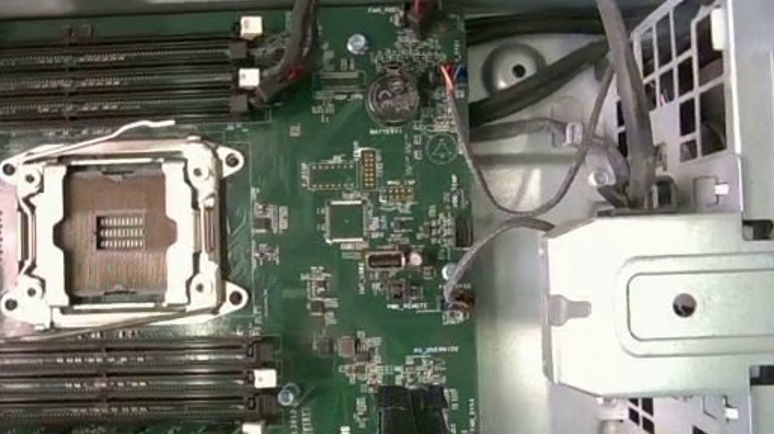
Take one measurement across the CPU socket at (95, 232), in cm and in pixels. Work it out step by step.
Real size ≈ 8.4 cm
Endpoints: (19, 235), (221, 229)
Apparent size = √((221 − 19)² + (235 − 229)²) = 202 px
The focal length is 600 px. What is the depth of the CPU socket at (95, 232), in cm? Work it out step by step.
Distance from the camera = focal length × real size / apparent size = 600 × 8.4 / 202 = 25.0 cm
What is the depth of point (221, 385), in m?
0.24
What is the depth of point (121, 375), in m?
0.24
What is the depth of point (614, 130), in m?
0.25
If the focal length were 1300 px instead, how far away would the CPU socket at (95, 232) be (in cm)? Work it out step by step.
Distance from the camera = focal length × real size / apparent size = 1300 × 8.4 / 202 = 54.1 cm
